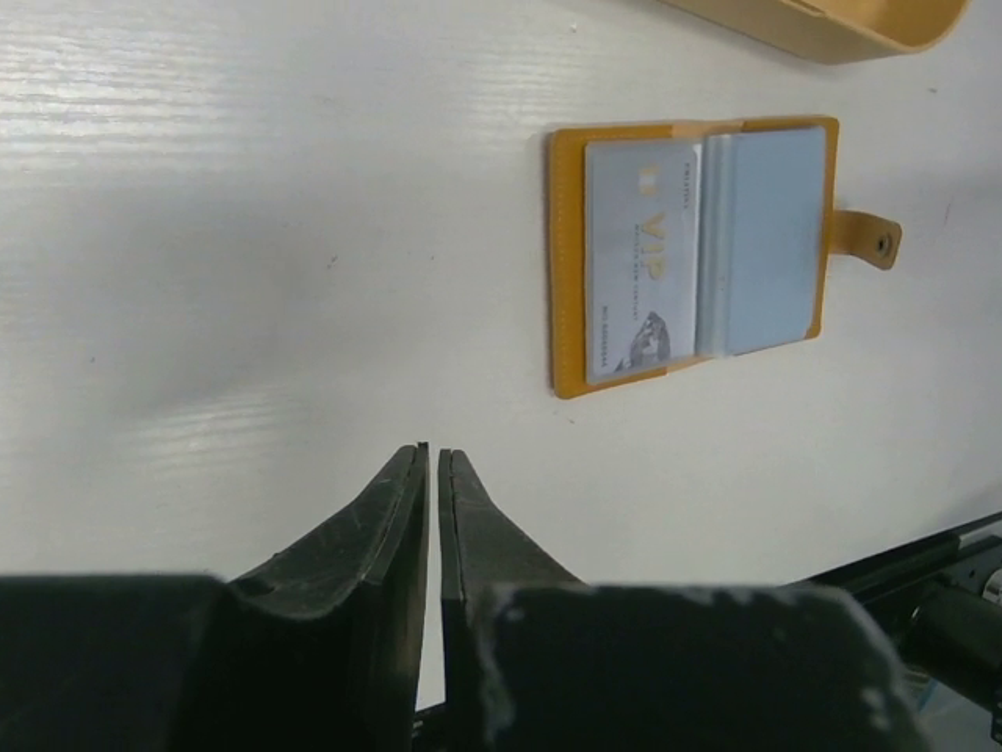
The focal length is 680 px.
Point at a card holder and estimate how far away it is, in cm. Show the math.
Location: (700, 231)
Edge pixels: (715, 122), (730, 355)
Apparent size = √((730 - 715)² + (355 - 122)²) = 233 px
True size ≈ 9.9 cm
Distance from the camera = focal length × true size / apparent size = 680 × 9.9 / 233 = 28.9 cm
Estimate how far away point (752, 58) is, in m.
0.284
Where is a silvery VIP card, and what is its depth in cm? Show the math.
Location: (641, 191)
Edge pixels: (642, 141), (642, 370)
Apparent size = 370 - 141 = 229 px
True size ≈ 9.1 cm
Distance from the camera = focal length × true size / apparent size = 680 × 9.1 / 229 = 27.0 cm
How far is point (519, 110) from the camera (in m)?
0.243
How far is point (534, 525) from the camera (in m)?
0.294
